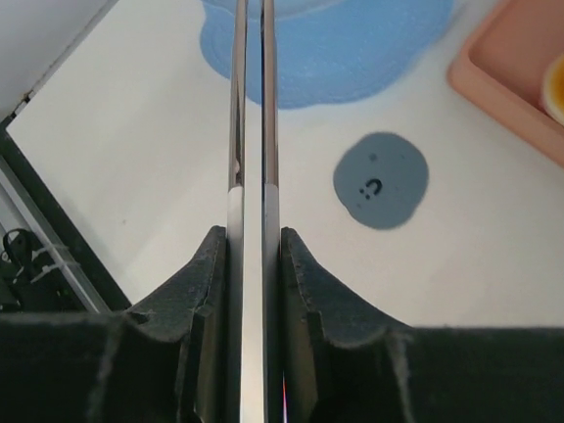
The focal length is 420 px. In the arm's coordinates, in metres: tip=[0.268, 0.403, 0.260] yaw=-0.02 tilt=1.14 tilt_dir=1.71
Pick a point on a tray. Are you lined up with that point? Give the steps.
Tray: at (558, 14)
Where the gripper would land if lowered straight down: (348, 264)
Gap right in the picture ~ 0.188 m
Gap up in the picture ~ 0.205 m
Picture right, in the arm's axes = (cos(yaw), sin(yaw)) = (cos(-0.02), sin(-0.02)) = (1.000, -0.020)
Picture up, in the arm's axes = (-sin(yaw), cos(yaw)) = (0.020, 1.000)
Move = gap right * picture right + gap up * picture up = 0.188 * (1.000, -0.020) + 0.205 * (0.020, 1.000) = (0.192, 0.201) m
Target = tip + move = (0.268, 0.403) + (0.192, 0.201) = (0.460, 0.604) m
Length of the move = sqrt(0.192**2 + 0.201**2) = 0.278 m
Lined up (within 0.02 m)? 0.278 >= 0.02, so no
